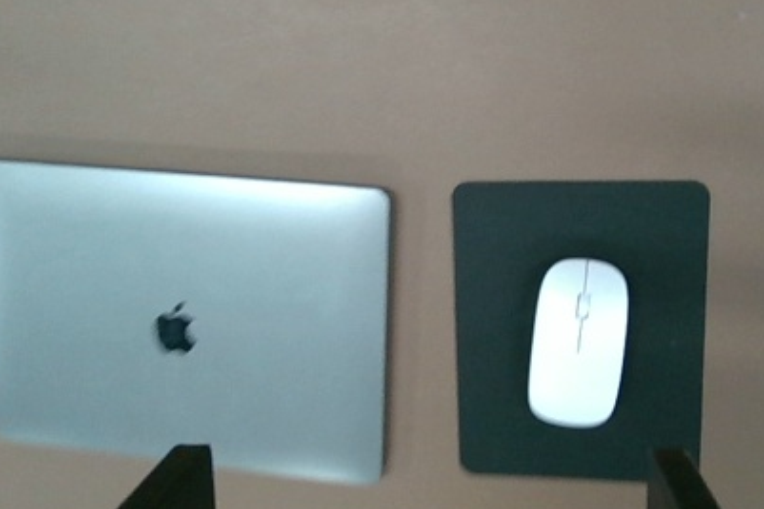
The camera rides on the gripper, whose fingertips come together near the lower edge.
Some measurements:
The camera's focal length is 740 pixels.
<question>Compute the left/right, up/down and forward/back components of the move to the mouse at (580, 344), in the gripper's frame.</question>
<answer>right by 3.0in, down by 2.0in, forward by 11.9in</answer>
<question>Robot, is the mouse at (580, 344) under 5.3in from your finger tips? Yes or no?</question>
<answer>no</answer>
